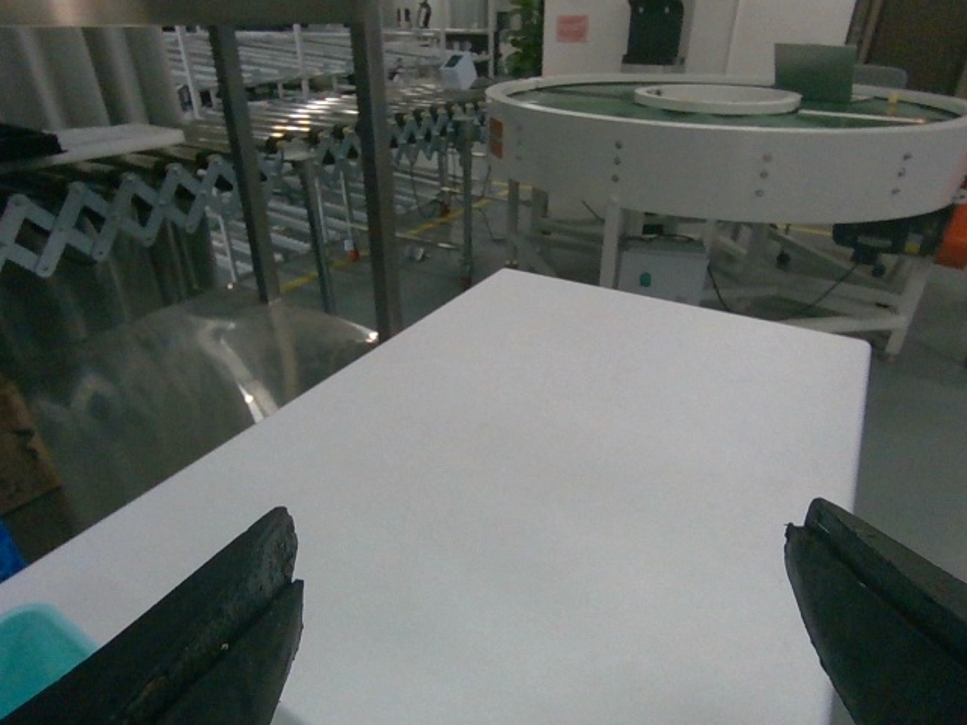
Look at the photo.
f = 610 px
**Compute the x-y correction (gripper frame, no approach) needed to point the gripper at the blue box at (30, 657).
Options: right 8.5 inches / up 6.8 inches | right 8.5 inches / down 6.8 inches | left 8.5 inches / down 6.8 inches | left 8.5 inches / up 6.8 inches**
left 8.5 inches / down 6.8 inches

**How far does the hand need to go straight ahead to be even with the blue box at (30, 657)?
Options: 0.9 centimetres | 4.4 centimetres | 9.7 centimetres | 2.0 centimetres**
9.7 centimetres

